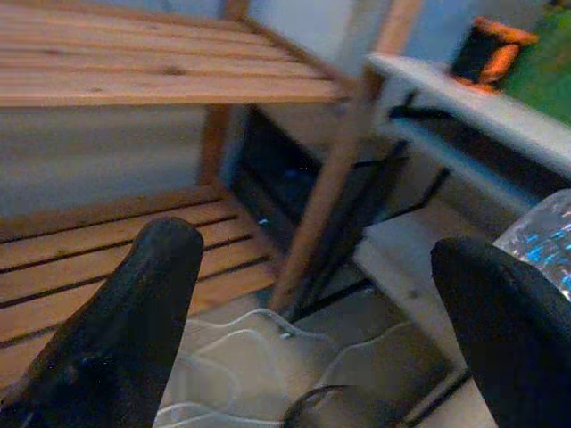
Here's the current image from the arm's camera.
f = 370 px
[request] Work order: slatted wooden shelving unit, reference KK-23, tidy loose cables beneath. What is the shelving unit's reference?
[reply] The shelving unit's reference is KK-23.
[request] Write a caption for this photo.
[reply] A gripper's view of wooden shelves and loose white cables on the floor.
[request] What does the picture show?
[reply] A blurry view of wooden slatted shelving beside a pale surface, with white cables on the floor and two dark gripper fingers in the foreground.
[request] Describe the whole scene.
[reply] Wooden shelves with slatted boards stand against a pale wall on the left, and white cables lie loosely on the floor below. On the right is a light-coloured surface with an orange and black item and something green on it, and a shiny clear item sits at the edge. Two dark gripper fingers reach in from the bottom of the view.
[request] Which of the two, pixel column 444, row 279 or pixel column 333, row 157, is further from the camera?
[reply] Looks like pixel column 333, row 157.
[request] Please determine how far apart pixel column 333, row 157 and the point @ column 285, row 187 are. (Unit: millimeters) A rough figure will do.
[reply] 314 millimetres
[request] Checking: how far is pixel column 512, row 78 from my camera right now? (Unit: millimeters) A rough figure will do.
[reply] The depth is 558 millimetres.
[request] How far is the point @ column 285, row 187 from me, looking through this camera? (Unit: millimeters) A rough figure will do.
[reply] Maybe 959 millimetres.
